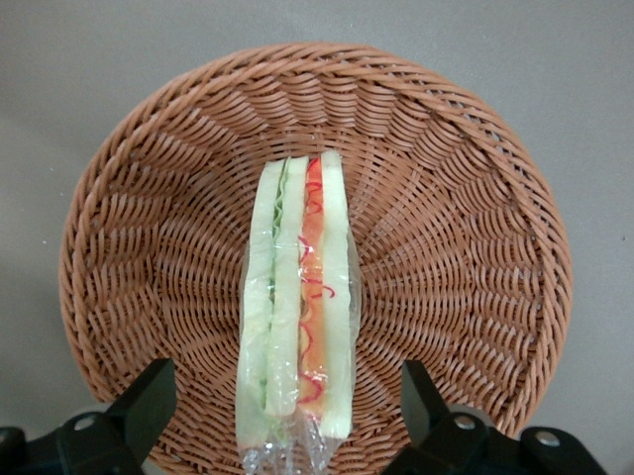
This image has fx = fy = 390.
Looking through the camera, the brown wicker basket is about 9.9 in away.
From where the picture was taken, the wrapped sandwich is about 6.8 in away.
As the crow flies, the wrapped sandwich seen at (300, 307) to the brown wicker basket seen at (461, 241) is 5.2 in.
